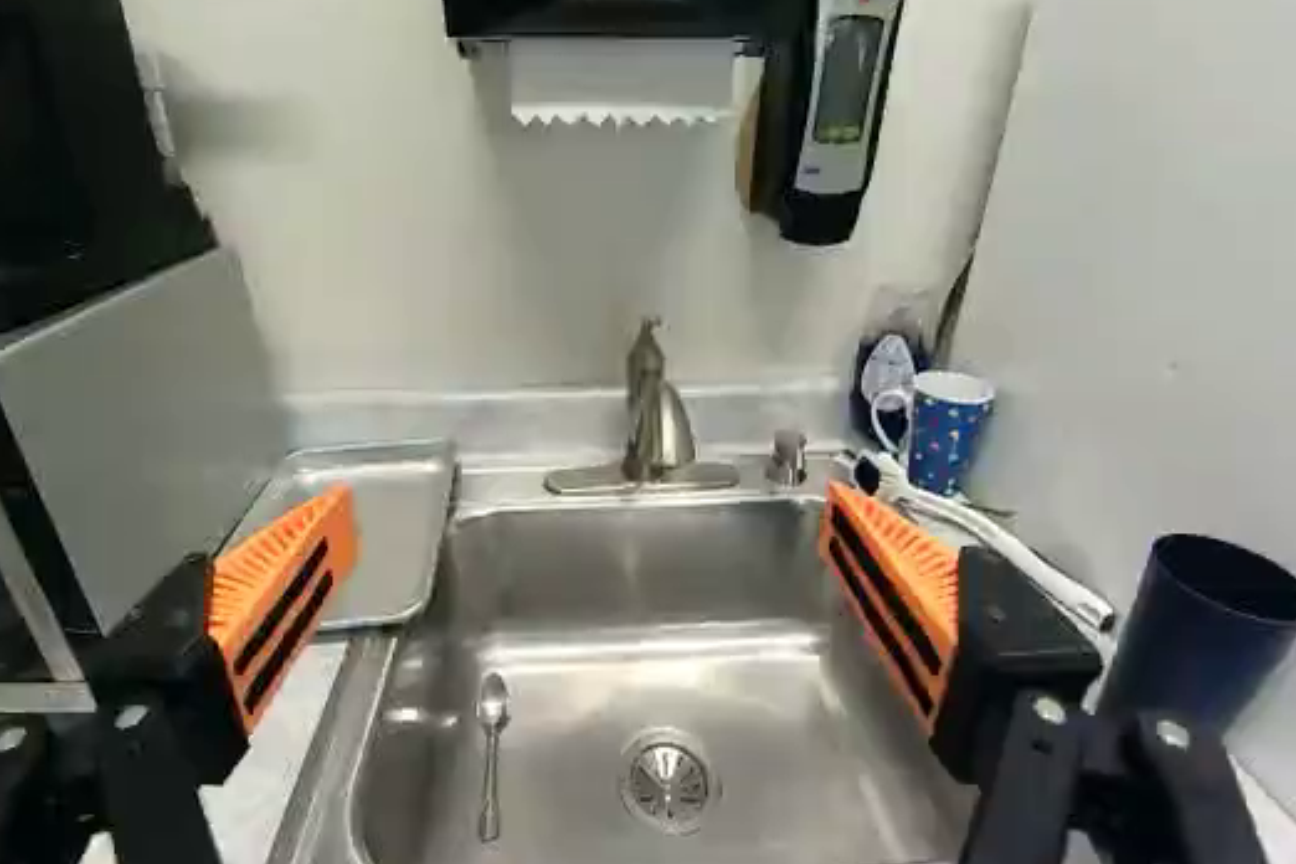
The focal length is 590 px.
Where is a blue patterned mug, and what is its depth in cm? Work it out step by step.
Location: (949, 400)
Opposite edges: (907, 469), (947, 369)
Size in pixels = √((947 − 907)² + (469 − 369)²) = 108 px
Actual size ≈ 13.3 cm
Distance = focal length × actual size ÷ size in pixels = 590 × 13.3 ÷ 108 = 72.7 cm
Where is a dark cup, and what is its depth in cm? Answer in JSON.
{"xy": [1220, 612], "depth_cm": 36.9}
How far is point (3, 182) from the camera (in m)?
0.453
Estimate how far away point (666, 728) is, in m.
0.702
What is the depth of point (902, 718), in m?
0.649
